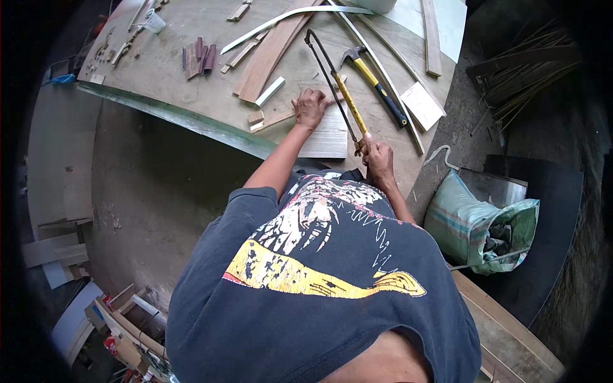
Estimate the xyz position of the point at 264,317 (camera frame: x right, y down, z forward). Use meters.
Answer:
(-0.041, 0.093, 0.128)

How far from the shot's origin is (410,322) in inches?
5.48

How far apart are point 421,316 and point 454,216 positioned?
3.554 ft

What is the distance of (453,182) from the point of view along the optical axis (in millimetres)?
1183

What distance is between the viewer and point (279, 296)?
0.142 m

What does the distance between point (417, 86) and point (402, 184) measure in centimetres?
30.9

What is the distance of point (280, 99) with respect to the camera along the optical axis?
1.606 ft

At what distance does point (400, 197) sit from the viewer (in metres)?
0.365

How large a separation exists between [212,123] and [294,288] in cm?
56.9

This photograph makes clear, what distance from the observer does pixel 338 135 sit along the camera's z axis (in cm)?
49.3

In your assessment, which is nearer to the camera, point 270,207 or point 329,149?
point 270,207

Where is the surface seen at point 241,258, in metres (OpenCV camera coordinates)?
(-0.066, 0.052, 0.156)

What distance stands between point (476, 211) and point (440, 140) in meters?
0.641

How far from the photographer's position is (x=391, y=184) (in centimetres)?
36.4

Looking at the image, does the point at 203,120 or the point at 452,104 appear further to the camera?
the point at 452,104

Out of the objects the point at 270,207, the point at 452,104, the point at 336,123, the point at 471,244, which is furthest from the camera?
the point at 452,104

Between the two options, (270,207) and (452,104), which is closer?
(270,207)

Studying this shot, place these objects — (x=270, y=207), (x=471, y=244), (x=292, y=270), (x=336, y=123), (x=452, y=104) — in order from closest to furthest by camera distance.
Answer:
1. (x=292, y=270)
2. (x=270, y=207)
3. (x=336, y=123)
4. (x=471, y=244)
5. (x=452, y=104)

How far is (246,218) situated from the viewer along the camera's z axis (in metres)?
0.232

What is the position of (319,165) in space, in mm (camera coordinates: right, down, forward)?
(5, -91, 537)

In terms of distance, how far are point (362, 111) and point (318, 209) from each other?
0.408 m

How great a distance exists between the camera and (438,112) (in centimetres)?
48.2

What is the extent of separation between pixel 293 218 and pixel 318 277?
65 mm
